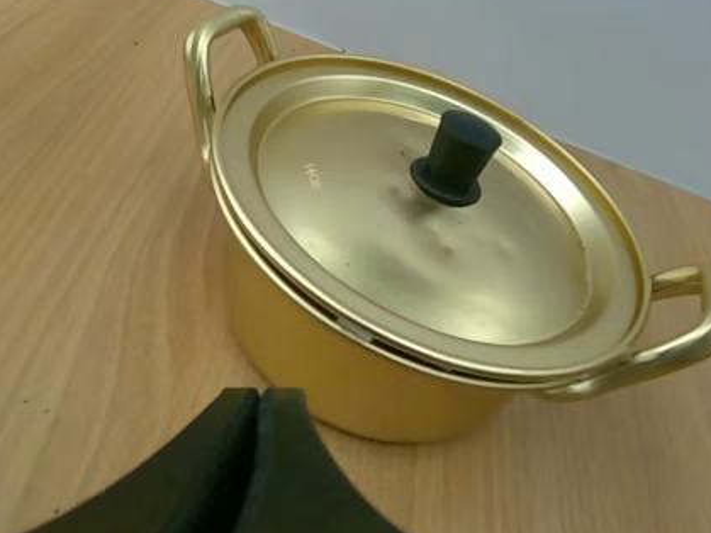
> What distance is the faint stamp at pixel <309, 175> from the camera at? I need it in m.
0.222 meters
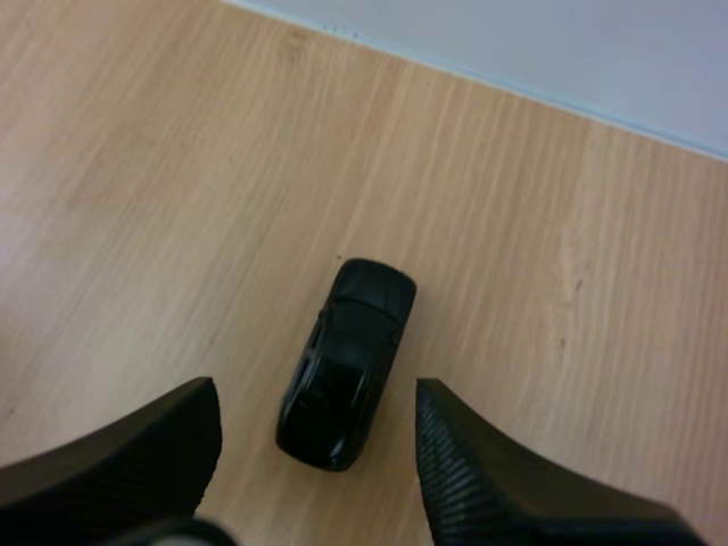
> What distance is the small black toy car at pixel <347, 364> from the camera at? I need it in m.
0.133 meters
